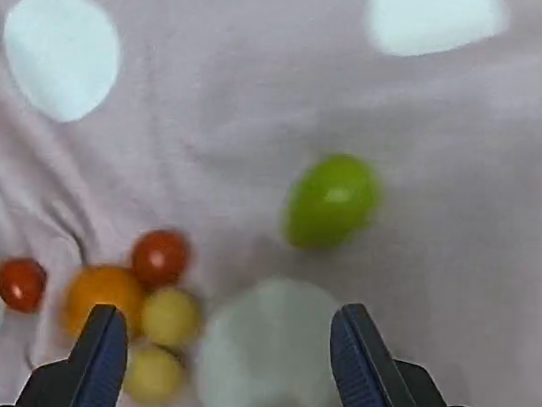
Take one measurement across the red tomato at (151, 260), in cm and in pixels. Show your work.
Actual size ≈ 3.0 cm
Edge pixels: (129, 266), (191, 251)
Apparent size = sqrt((191 - 129)^2 + (266 - 251)^2) = 64 px
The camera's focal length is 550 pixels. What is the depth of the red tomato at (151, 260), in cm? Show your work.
Depth = focal length * actual size / apparent size = 550 * 3.0 / 64 = 25.8 cm
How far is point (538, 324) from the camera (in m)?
0.17
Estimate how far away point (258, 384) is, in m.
0.21
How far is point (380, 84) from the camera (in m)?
0.23
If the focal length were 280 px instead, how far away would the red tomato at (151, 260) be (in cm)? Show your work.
Depth = focal length * actual size / apparent size = 280 * 3.0 / 64 = 13.1 cm
